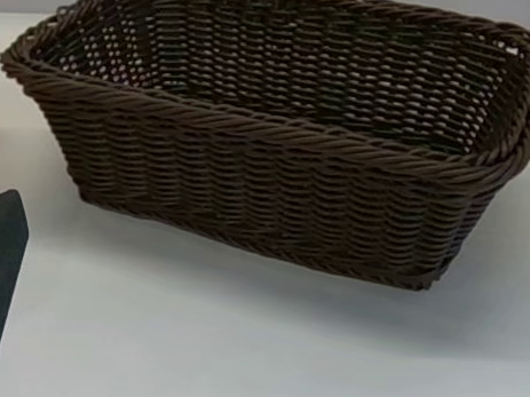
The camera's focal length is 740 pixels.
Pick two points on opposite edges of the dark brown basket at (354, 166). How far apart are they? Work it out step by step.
Physical size ≈ 26.5 cm
Opposite edges: (2, 63), (520, 168)
Apparent size = sqrt((520 - 2)^2 + (168 - 63)^2) = 529 px
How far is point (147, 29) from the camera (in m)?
0.514
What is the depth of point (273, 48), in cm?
50.3
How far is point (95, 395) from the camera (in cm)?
33.3
